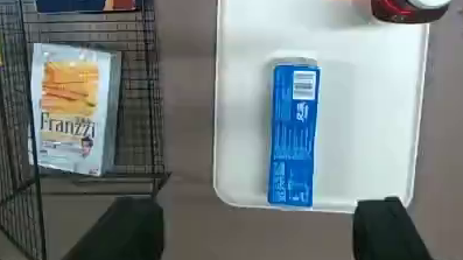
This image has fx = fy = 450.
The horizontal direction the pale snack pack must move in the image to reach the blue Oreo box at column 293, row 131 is right.
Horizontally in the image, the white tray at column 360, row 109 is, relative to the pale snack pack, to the right.
